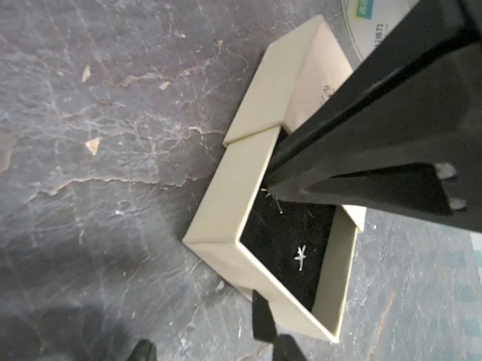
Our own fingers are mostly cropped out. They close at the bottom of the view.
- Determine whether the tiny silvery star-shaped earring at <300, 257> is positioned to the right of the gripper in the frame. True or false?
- true
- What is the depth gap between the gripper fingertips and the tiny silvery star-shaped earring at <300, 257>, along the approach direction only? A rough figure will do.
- Around 6 centimetres to go.
